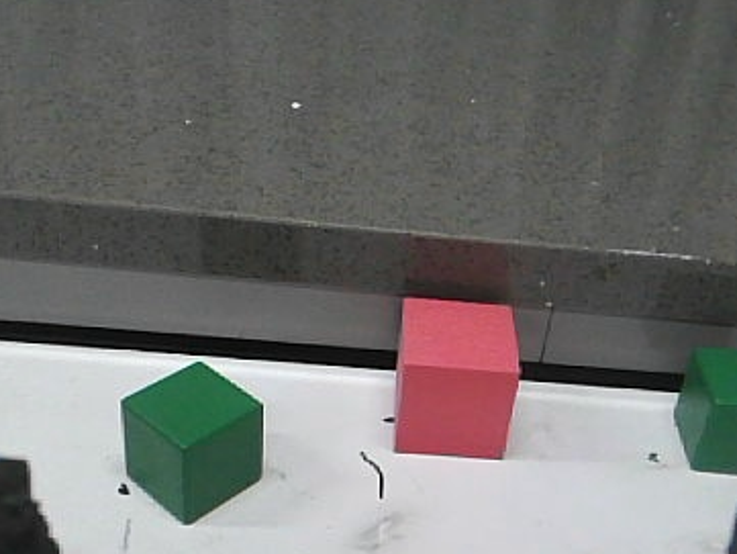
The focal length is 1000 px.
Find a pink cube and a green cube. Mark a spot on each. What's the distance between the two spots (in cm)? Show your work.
Pink cube: at (456, 379), depth ≈ 50.1 cm
Green cube: at (192, 430), depth ≈ 45.8 cm
Offset across the image ≈ 12.4 cm
Depth offset = 50.1 - 45.8 = 4.3 cm
Total distance = √(offset across the image² + depth offset²) = √(12.4² + 4.3²) = 13.1 cm
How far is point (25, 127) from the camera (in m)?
0.59
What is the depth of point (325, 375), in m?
0.58
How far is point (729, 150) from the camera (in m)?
0.66
